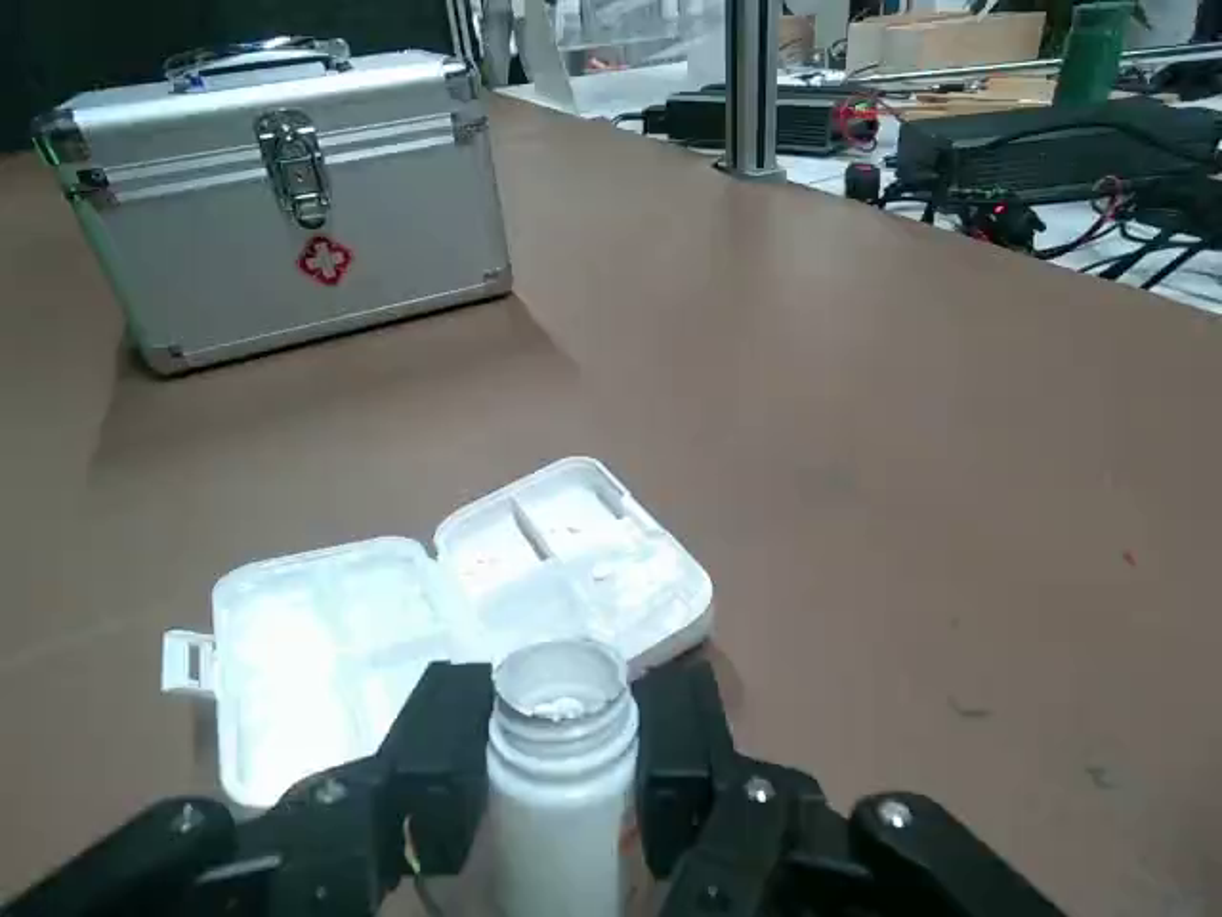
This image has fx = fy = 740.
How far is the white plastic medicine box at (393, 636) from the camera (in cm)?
23.2
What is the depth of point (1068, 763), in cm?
20.7
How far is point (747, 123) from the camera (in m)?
0.750
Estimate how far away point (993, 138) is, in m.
0.625
